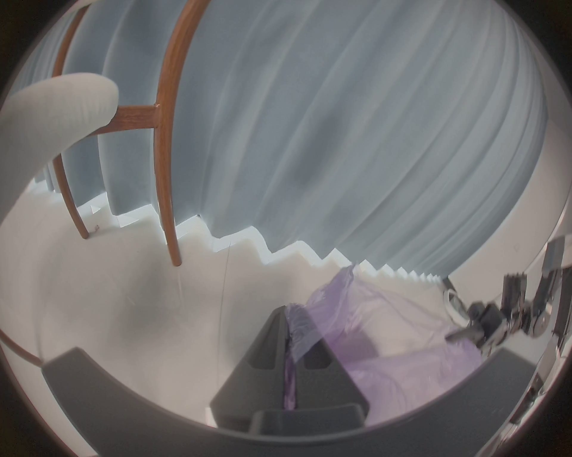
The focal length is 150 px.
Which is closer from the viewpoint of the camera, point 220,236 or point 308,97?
point 308,97

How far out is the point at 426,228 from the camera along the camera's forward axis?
556mm

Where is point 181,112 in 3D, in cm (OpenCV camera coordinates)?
(-22.2, -24.6, 23.8)

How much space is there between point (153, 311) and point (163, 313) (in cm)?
2.6

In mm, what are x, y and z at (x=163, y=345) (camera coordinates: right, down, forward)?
(-277, 264, 236)

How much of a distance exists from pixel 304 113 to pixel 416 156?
336mm

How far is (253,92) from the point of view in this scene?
0.227 metres

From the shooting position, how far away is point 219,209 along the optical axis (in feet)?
1.325

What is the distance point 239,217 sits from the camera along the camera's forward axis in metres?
0.478

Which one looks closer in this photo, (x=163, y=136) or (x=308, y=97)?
(x=163, y=136)

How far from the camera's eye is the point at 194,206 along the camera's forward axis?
458 millimetres

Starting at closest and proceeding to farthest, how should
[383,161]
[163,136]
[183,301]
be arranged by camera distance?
1. [163,136]
2. [183,301]
3. [383,161]

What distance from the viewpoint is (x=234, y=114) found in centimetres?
27.7

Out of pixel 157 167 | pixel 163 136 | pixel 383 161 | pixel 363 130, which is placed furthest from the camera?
pixel 383 161

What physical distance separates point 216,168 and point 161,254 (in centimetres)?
30.1

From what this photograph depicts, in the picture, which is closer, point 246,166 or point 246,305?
point 246,166

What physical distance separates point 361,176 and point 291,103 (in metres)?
0.304

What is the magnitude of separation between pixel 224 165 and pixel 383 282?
94.2 centimetres

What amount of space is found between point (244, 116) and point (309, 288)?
1.804 feet

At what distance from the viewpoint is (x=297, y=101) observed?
0.948 ft

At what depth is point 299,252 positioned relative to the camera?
0.660 metres

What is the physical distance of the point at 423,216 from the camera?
1.834 ft

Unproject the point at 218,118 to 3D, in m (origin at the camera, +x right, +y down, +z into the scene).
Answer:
(-0.168, -0.272, 0.312)
